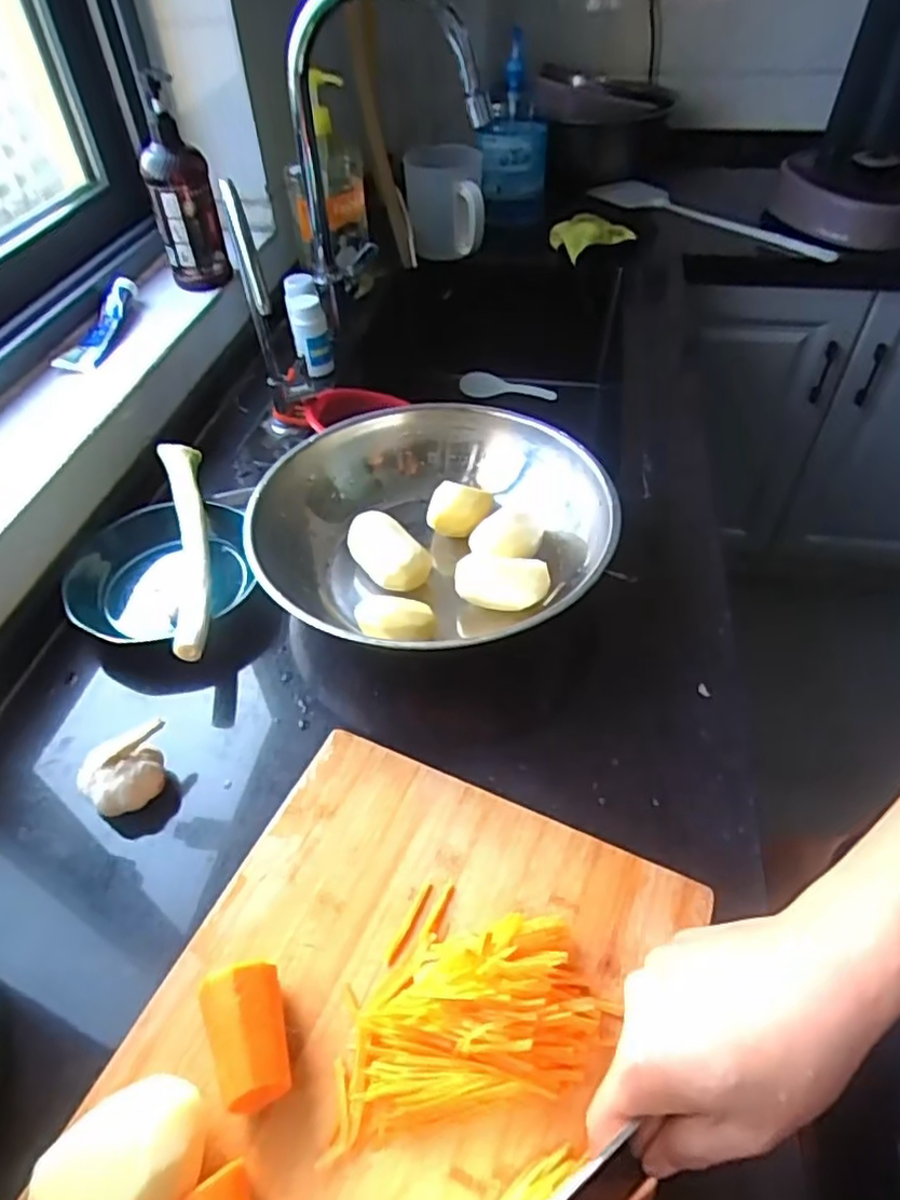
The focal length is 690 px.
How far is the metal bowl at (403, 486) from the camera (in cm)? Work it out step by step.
Opposite edges: (243, 526), (621, 526)
Physical size ~ 34.0 cm
Size in the image = 621 - 243 = 378 px
Depth = focal length * physical size / size in the image = 690 * 34.0 / 378 = 62.1 cm
